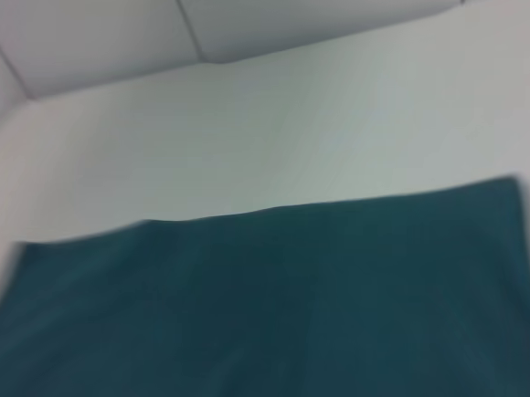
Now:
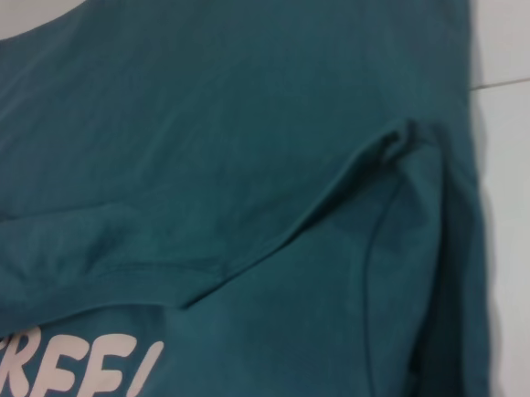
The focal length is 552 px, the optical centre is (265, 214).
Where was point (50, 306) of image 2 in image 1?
out of view
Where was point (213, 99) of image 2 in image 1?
[272, 348]
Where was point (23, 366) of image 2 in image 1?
out of view
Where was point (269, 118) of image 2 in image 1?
[337, 385]
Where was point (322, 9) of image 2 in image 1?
[389, 273]
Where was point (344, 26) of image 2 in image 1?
[414, 296]
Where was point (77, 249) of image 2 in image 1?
out of view
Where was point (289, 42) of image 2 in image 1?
[355, 301]
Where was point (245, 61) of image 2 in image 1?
[308, 313]
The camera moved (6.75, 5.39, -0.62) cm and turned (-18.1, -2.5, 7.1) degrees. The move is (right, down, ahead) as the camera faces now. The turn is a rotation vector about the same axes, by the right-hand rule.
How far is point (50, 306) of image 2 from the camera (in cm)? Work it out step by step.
In image 1: out of view, so can't triangulate
Estimated depth ≈ 38.8 cm
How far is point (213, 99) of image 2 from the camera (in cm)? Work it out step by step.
In image 1: (272, 348)
Lens distortion: small
With the camera's turn undone = (272, 348) rotated by (18.1, 2.5, -7.1) degrees = (301, 168)
Parallax in x = 301 − 213 = 88 px
Pixels from centre = 301 − 265 = 36 px
Depth = (focal length × move right − pixels from centre × move ahead) ÷ parallax = (552 × 6.75 − 36 × (-0.62)) ÷ 88 = (3726 − (-22.32)) ÷ 88 = 3748.32 ÷ 88 = 42.6 cm
